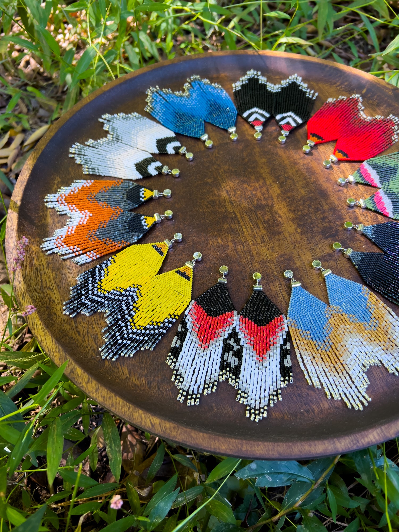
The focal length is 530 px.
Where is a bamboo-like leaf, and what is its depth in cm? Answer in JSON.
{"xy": [112, 445], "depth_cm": 30.5}
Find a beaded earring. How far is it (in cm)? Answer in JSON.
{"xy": [258, 354], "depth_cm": 30.0}
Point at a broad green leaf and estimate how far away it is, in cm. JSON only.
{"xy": [275, 473], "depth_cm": 29.5}
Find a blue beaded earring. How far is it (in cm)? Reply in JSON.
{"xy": [193, 108], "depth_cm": 37.9}
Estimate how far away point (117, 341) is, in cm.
30.1
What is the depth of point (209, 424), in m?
0.28
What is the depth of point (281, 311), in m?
0.31
